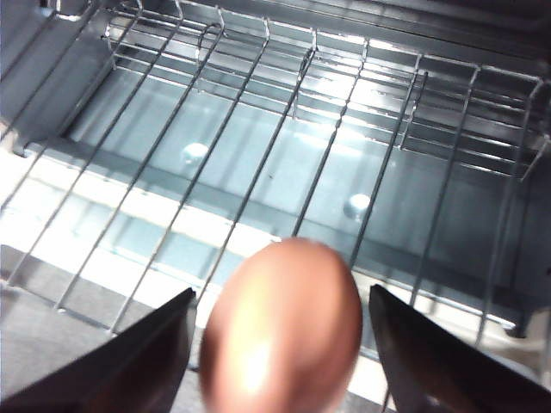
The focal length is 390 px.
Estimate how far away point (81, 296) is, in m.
0.22
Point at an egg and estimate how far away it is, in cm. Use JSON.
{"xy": [281, 335], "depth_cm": 9.2}
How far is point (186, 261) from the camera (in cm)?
19.9
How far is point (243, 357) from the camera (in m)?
0.09
